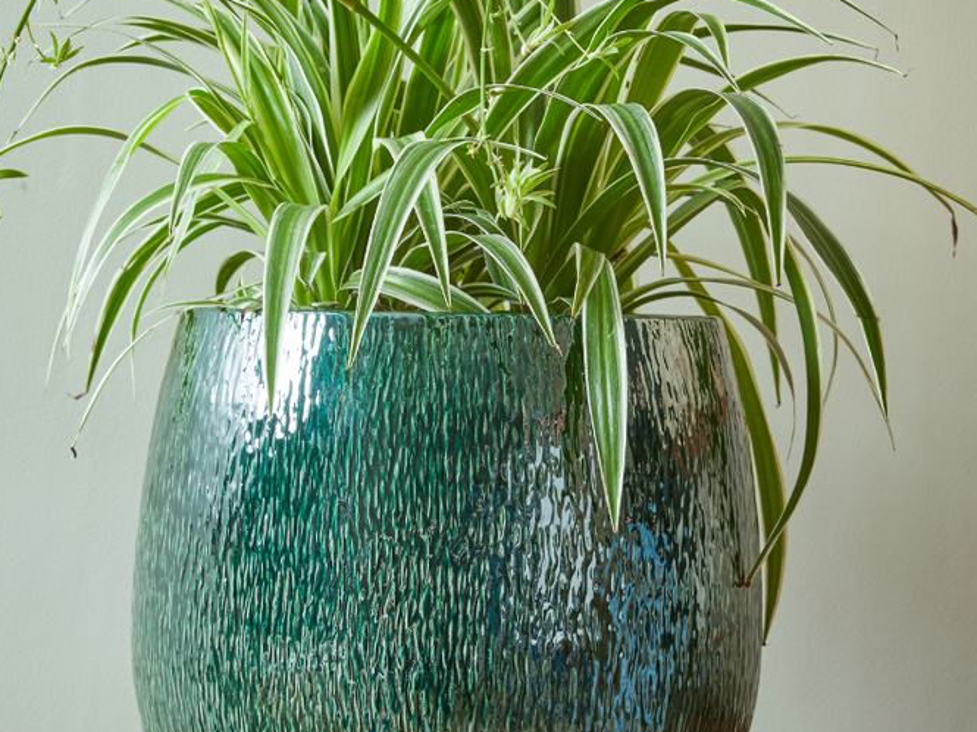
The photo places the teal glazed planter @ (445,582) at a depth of 107.6cm.
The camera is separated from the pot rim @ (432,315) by 109.1cm.
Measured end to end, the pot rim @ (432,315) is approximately 24.5cm.
